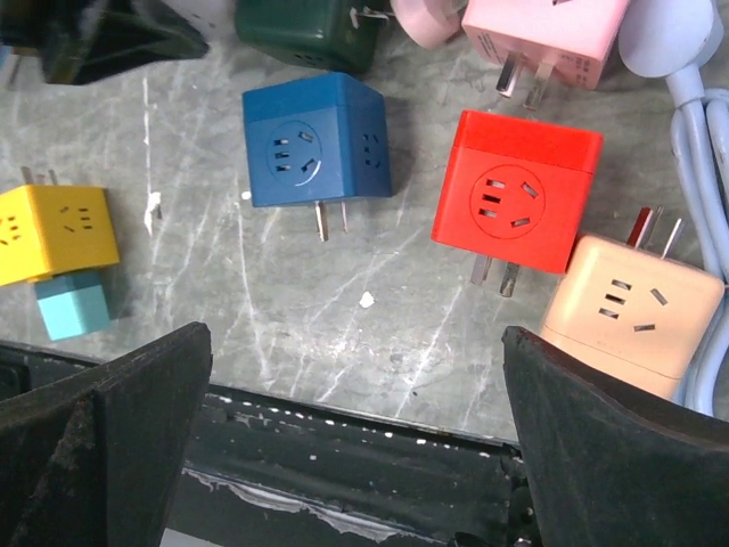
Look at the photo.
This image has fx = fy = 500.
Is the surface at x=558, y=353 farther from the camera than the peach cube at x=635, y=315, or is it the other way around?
The peach cube at x=635, y=315.

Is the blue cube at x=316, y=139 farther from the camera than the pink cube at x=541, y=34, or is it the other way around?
The blue cube.

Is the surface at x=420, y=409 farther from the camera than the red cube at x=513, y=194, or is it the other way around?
The surface at x=420, y=409.

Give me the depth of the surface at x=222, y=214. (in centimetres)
~33.6 centimetres.

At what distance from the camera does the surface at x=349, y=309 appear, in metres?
~0.308 metres.

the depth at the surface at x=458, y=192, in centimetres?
~21.3 centimetres.

